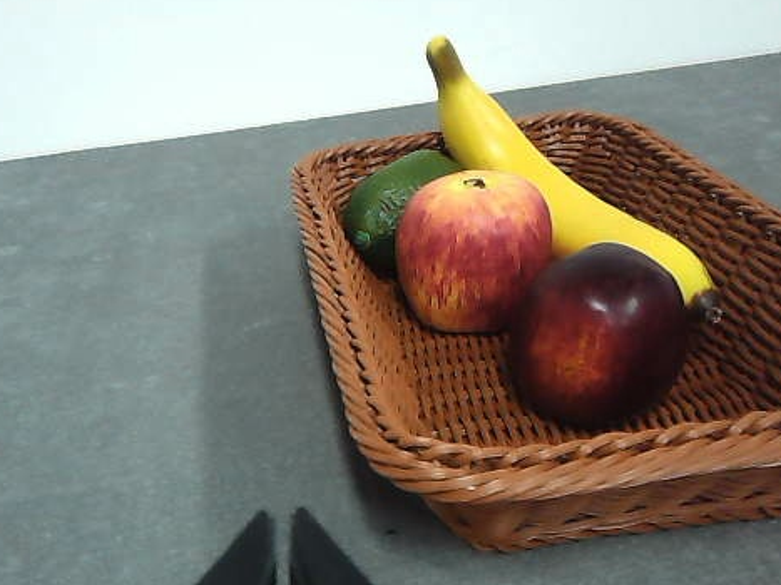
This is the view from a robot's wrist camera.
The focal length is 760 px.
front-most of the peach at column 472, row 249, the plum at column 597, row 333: the plum
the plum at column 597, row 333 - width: 5.9 centimeters
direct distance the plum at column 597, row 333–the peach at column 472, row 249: 7.3 centimeters
